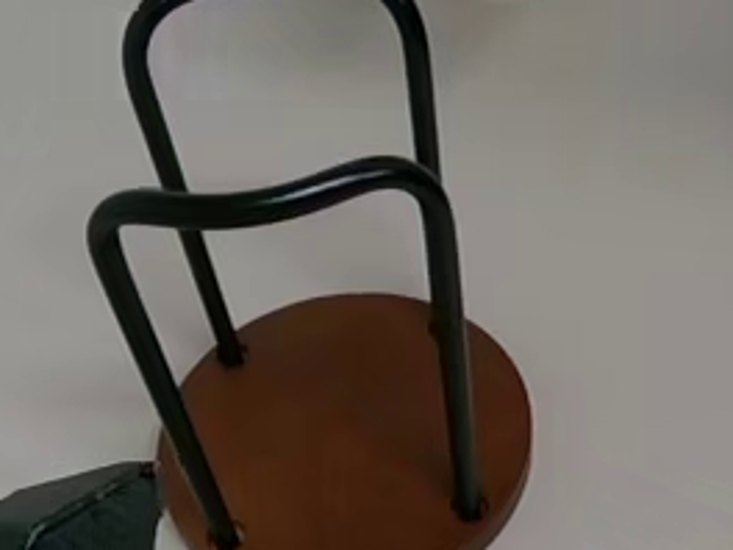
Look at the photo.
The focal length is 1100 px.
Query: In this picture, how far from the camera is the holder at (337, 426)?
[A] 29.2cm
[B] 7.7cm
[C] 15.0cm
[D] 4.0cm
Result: [A] 29.2cm
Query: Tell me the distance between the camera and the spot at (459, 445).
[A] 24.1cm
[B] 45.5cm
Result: [A] 24.1cm
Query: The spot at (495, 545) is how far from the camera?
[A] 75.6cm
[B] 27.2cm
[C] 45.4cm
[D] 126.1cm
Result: [B] 27.2cm
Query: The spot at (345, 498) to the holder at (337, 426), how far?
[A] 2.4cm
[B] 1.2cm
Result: [A] 2.4cm
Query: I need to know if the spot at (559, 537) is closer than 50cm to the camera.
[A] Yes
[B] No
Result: [A] Yes
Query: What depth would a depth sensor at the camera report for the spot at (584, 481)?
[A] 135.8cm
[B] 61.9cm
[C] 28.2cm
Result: [C] 28.2cm
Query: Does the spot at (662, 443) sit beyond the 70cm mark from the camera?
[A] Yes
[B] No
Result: [B] No
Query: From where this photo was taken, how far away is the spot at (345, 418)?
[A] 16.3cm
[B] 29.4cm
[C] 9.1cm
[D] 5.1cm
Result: [B] 29.4cm
